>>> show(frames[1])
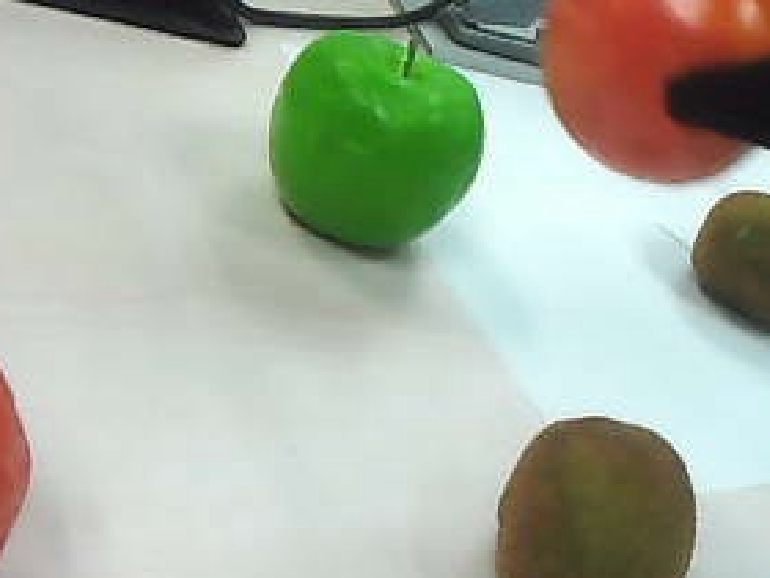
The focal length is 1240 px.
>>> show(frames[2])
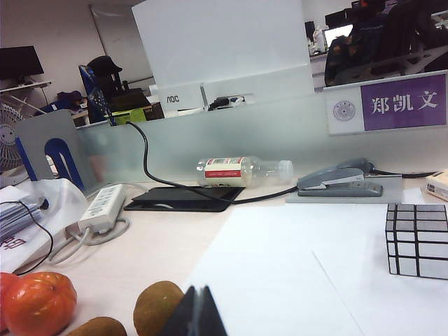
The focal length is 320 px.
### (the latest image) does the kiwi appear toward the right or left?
left

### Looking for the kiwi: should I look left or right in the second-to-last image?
right

